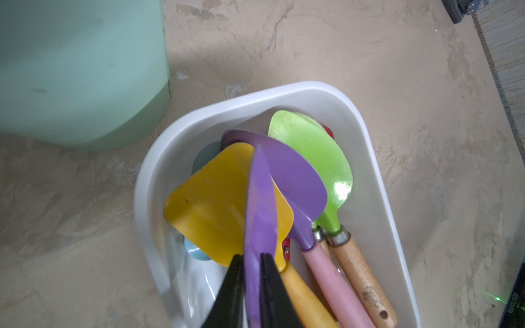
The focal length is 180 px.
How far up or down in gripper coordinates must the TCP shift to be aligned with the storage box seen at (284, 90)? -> Move 70 millimeters up.
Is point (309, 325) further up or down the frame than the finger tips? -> Point (309, 325) is further down in the frame.
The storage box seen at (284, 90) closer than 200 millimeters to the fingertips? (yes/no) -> yes
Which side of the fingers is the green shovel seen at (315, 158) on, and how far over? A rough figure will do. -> Should be 50 millimeters to the right.
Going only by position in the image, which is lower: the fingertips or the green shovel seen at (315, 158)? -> The fingertips are lower in the image.
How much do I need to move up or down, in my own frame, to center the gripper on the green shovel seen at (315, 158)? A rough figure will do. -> About 21 millimeters up.
